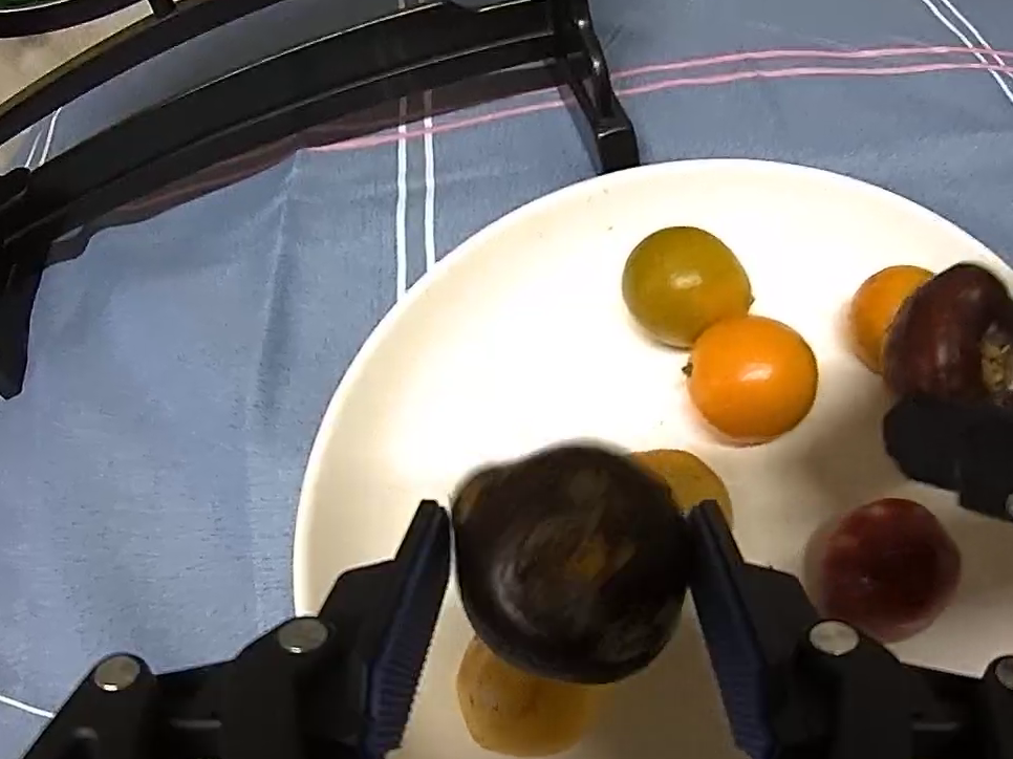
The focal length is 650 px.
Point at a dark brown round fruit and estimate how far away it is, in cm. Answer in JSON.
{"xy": [573, 538], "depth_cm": 10.3}
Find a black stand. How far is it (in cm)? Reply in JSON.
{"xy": [19, 216], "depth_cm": 25.8}
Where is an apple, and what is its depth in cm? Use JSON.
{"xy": [881, 566], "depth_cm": 13.9}
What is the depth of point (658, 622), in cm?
10.3
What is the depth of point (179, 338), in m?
0.24
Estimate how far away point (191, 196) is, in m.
0.29
